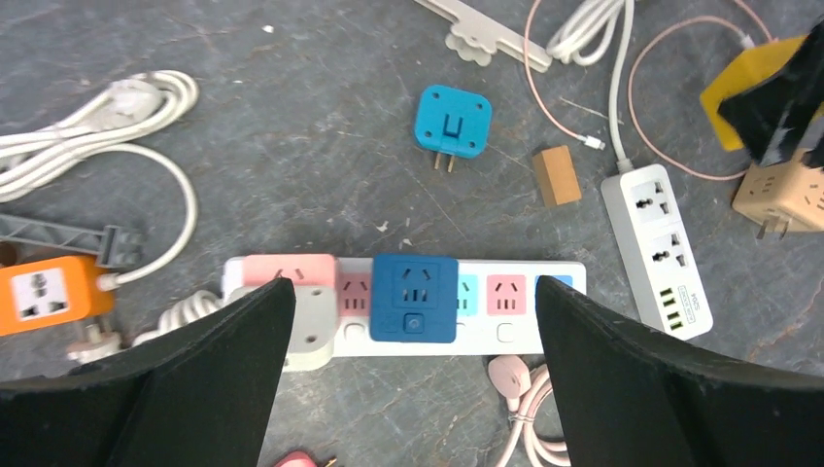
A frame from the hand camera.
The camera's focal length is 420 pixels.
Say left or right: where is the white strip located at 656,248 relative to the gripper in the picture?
right
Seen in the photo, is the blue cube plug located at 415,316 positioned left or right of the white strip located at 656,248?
left
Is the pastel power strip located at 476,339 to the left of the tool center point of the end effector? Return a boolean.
false
